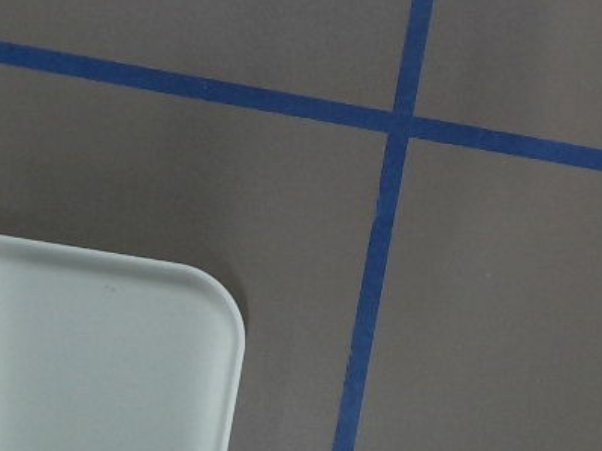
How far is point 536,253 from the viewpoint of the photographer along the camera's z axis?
331 millimetres

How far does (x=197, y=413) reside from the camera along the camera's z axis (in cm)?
32.7

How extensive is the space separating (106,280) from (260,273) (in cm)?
7.1

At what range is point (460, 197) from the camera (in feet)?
1.080

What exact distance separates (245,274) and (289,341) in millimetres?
37

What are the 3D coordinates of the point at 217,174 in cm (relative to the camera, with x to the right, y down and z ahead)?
(-3.9, -2.4, 32.5)

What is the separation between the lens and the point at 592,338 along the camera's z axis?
1.096 ft

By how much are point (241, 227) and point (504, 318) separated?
0.132 m

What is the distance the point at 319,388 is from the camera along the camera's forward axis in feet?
1.084

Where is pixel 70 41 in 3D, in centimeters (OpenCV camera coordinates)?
(-10.6, -8.5, 32.0)

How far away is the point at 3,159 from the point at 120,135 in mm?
54

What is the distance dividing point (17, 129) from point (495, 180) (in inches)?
8.80

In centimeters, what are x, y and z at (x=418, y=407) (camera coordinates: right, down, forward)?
(5.6, 8.7, 33.3)

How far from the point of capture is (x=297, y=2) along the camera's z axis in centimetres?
32.3

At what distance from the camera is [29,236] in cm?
32.2

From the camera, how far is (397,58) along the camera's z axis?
1.067 ft

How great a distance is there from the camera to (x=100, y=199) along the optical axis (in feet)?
1.060

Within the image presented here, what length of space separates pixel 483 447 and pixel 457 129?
15.2 cm
